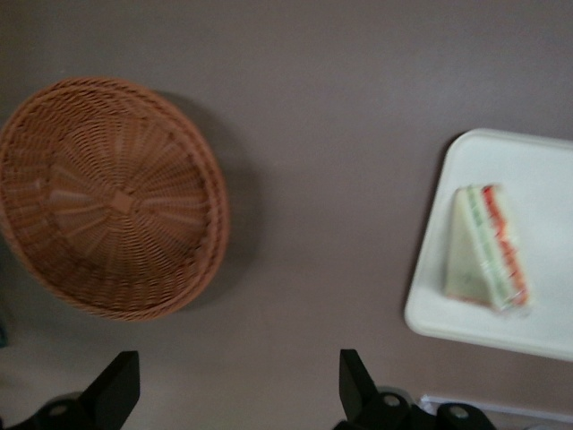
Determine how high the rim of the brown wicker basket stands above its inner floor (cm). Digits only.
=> 5
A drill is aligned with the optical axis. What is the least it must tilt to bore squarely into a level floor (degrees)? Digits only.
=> 14
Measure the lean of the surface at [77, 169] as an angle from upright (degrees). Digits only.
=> 83
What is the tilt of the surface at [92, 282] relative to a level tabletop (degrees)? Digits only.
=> 52
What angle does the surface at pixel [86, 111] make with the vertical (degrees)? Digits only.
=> 50
